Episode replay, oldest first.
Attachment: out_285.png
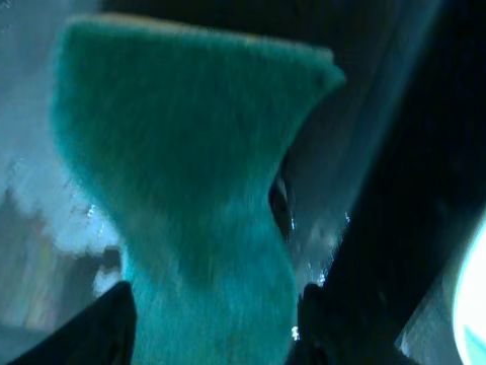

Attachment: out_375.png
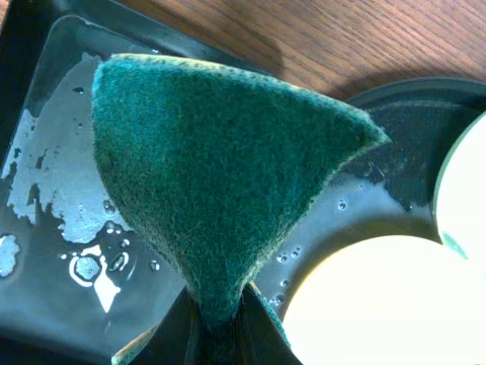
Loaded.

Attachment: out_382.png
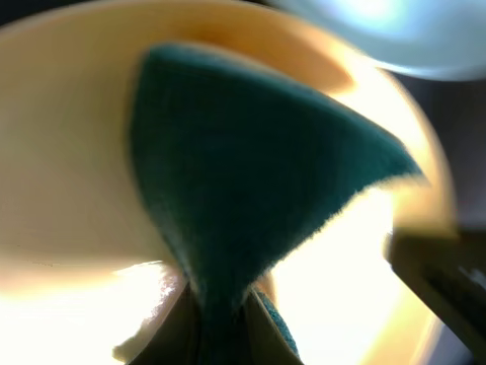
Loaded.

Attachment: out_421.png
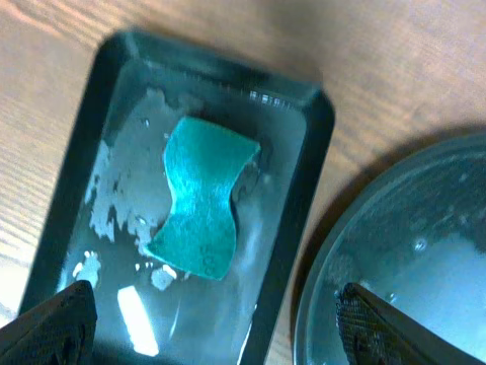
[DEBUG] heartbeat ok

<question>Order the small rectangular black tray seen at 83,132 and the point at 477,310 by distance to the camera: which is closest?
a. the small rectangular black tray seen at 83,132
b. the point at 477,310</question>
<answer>a</answer>
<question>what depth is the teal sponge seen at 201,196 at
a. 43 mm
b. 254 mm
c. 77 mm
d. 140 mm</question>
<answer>b</answer>
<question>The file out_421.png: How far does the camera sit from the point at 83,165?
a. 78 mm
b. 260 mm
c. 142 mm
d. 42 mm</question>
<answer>b</answer>
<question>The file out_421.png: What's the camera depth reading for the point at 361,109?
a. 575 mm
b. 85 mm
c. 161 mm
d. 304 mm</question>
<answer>d</answer>
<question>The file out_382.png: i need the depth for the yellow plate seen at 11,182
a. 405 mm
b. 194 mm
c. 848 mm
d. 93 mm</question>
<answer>d</answer>
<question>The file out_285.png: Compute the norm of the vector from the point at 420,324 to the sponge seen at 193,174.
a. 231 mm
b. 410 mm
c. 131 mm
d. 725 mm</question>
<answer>c</answer>
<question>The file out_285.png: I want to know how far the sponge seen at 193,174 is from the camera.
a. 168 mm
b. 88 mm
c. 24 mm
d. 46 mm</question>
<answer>b</answer>
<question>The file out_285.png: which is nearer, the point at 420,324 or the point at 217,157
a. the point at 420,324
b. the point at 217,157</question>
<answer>b</answer>
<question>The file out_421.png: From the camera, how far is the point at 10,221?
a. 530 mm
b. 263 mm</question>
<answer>b</answer>
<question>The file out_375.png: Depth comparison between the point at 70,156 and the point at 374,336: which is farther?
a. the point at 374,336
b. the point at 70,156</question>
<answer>a</answer>
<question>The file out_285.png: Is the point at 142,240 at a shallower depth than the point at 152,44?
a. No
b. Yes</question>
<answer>a</answer>
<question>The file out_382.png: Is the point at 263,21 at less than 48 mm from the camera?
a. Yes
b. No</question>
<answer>b</answer>
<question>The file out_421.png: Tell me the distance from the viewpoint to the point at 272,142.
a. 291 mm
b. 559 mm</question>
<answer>a</answer>
